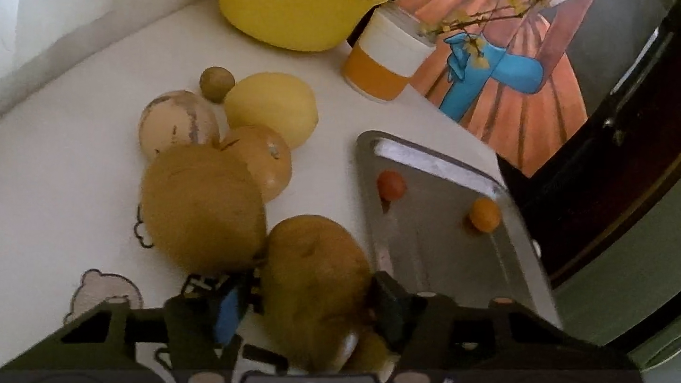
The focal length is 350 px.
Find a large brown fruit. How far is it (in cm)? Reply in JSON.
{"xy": [202, 209], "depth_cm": 13.2}
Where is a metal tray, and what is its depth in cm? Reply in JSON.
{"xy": [425, 243], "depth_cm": 26.0}
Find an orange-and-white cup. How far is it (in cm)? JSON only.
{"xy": [391, 48], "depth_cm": 35.1}
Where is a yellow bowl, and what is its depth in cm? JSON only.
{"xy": [276, 10], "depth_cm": 30.8}
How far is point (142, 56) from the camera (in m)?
0.255
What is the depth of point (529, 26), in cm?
57.8
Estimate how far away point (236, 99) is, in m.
0.212
